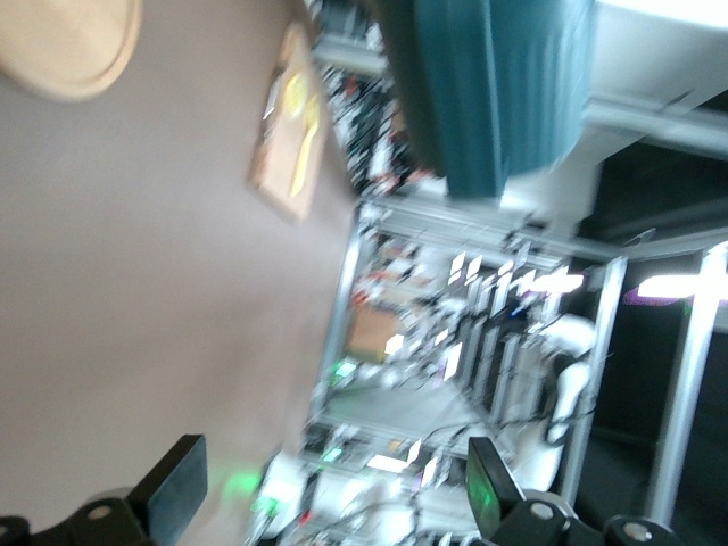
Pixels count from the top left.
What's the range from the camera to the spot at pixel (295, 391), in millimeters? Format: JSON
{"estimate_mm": 1453}
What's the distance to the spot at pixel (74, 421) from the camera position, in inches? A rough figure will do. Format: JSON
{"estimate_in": 14}
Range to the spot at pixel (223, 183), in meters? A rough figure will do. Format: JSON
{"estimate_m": 0.53}
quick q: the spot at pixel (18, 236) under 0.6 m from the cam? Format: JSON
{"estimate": true}
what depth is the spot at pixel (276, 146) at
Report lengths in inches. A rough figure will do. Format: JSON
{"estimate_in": 26}
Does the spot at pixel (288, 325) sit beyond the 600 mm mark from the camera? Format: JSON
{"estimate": true}
